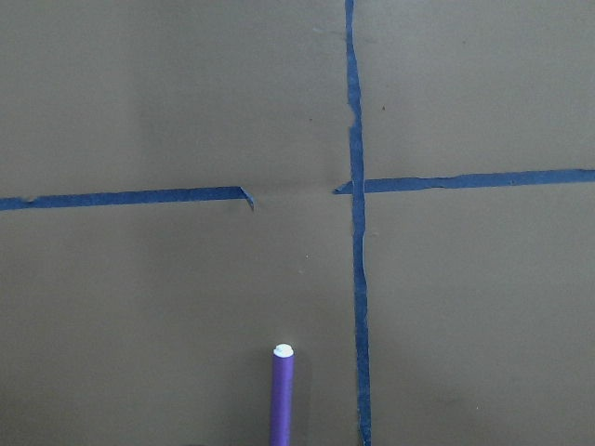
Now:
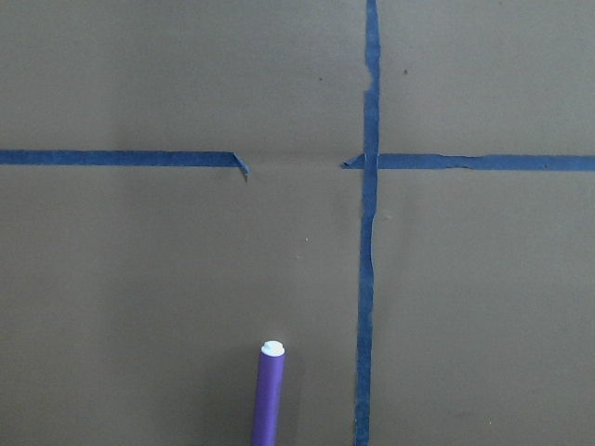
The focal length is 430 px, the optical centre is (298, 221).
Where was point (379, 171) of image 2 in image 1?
[366, 195]
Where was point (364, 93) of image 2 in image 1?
[349, 129]
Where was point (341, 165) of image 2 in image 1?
[333, 192]
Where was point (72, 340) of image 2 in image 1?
[117, 350]
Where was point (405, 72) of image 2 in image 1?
[383, 108]
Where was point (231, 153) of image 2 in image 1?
[239, 187]
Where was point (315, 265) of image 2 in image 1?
[316, 278]
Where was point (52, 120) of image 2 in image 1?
[89, 168]
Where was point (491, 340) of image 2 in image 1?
[473, 336]
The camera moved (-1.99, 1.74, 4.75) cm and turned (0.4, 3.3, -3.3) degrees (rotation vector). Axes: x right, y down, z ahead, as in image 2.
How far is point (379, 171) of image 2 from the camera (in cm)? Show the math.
In image 1: (366, 195)
Lens distortion: small
With the camera's turn undone = (366, 195) rotated by (-0.4, -3.3, 3.3) degrees = (342, 201)
Parallax in x = 342 - 379 = -37 px
Pixels from centre = 342 - 298 = 44 px
Depth = (focal length * move right - pixels from centre * move ahead) / parallax = (430 * (-1.99) - 44 * 4.75) / (-37) = (-855.7 - 209) / (-37) = -1064.7 / (-37) = 28.8 cm
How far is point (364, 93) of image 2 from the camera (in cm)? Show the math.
In image 1: (349, 129)
Lens distortion: small
With the camera's turn undone = (349, 129) rotated by (-0.4, -3.3, 3.3) degrees = (329, 135)
Parallax in y = 135 - 93 = 42 px
Pixels from centre = 135 - 221 = -86 px
Depth = (focal length * move down - pixels from centre * move ahead) / parallax = (430 * 1.74 - (-86) * 4.75) / 42 = (748.2 - (-408.5)) / 42 = 1156.7 / 42 = 27.5 cm
